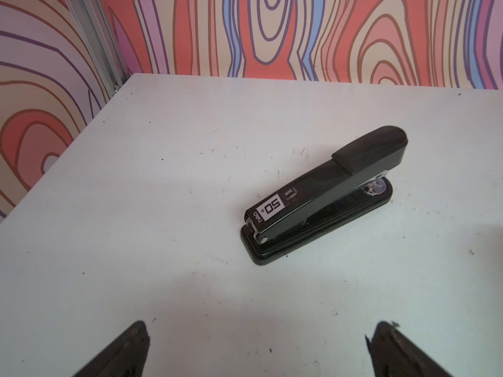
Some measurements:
Prompt: To point the jaws dead-on at the black stapler seen at [321, 193], how much should they move horizontally and vertically in the gripper's frame? Answer in mm. Just the number. Use signs: + is left and up. (Use "null" if it's out of view.)
Response: [-47, +16]

